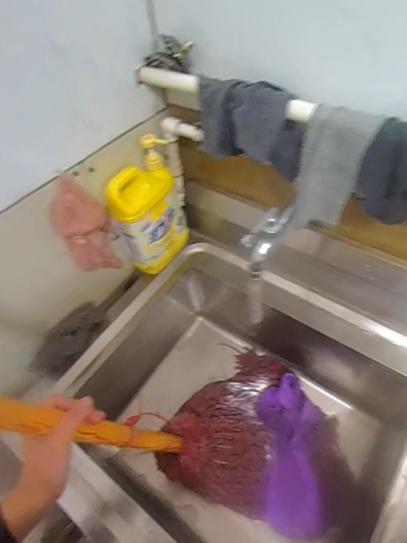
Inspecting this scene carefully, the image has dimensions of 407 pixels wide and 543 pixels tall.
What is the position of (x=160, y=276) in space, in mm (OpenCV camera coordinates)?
(-93, 11, 741)

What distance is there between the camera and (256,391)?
74.0 centimetres

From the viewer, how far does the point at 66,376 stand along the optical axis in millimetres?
634

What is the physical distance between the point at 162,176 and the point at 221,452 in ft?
1.784

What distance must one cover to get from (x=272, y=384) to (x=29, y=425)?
20.70 inches

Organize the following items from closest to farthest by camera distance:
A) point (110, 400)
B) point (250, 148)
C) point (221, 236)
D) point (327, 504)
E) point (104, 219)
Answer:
point (250, 148), point (104, 219), point (327, 504), point (110, 400), point (221, 236)

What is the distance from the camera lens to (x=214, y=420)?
69.7 cm

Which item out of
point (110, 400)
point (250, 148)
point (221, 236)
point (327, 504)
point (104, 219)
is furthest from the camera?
point (221, 236)

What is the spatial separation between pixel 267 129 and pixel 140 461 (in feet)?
2.283

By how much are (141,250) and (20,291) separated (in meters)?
0.221

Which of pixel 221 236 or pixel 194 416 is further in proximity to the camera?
pixel 221 236

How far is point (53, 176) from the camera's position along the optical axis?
521mm

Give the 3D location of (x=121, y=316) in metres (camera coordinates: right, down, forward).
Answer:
(-0.167, 0.092, 0.696)

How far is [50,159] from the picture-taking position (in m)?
0.488

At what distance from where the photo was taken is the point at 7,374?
625 mm

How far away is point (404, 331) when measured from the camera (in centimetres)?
73.2

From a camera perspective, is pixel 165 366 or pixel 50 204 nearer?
pixel 50 204

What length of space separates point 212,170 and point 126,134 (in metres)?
0.178

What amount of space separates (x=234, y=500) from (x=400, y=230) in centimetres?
56.4

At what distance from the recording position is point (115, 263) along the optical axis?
68.8 centimetres

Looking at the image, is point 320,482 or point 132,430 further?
point 320,482

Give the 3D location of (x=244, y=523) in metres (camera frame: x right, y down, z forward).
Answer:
(0.079, 0.489, 0.663)

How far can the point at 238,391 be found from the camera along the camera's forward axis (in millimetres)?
740
